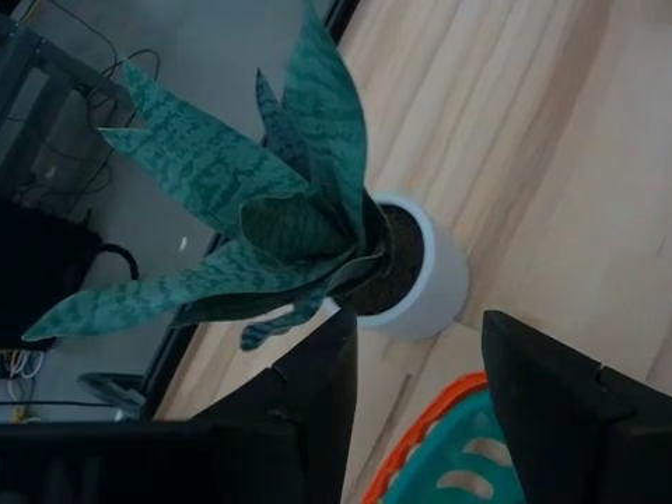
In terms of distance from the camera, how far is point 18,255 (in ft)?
6.79

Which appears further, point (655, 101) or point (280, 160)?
point (655, 101)

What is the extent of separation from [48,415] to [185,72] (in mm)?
1741

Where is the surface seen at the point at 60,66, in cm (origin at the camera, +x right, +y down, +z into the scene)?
(-136.2, -92.4, 238.7)

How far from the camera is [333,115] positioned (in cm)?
21.1

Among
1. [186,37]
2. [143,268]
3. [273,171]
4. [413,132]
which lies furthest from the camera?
[186,37]

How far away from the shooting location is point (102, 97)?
2734 mm

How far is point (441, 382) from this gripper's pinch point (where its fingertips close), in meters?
0.24

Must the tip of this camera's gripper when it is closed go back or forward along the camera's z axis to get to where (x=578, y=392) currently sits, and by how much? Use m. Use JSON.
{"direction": "back", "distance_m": 0.045}

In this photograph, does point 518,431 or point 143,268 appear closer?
point 518,431

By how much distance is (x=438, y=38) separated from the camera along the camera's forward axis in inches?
17.13

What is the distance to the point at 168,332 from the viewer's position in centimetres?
48.8

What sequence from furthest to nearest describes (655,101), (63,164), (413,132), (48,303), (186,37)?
(63,164) → (186,37) → (48,303) → (413,132) → (655,101)

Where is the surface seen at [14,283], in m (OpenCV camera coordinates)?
(-1.375, 0.136, 2.074)

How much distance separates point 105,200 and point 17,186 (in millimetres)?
524

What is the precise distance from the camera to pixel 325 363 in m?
0.08

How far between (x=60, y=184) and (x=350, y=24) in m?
2.68

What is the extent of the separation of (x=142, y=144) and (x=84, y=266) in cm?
222.7

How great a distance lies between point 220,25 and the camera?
94.22 inches

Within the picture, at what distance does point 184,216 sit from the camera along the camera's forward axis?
1994 mm

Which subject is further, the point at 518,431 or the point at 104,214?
the point at 104,214

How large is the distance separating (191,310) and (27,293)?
2.29 metres

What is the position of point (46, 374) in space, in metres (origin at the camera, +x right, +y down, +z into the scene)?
(-1.309, 0.559, 2.177)

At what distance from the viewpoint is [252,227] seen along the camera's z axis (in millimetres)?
192

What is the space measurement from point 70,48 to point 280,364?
3.98 metres

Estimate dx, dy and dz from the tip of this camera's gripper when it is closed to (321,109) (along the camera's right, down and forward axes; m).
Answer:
(-0.027, -0.086, 0.105)

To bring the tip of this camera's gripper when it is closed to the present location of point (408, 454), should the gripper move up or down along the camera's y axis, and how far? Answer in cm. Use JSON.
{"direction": "down", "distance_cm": 9.3}
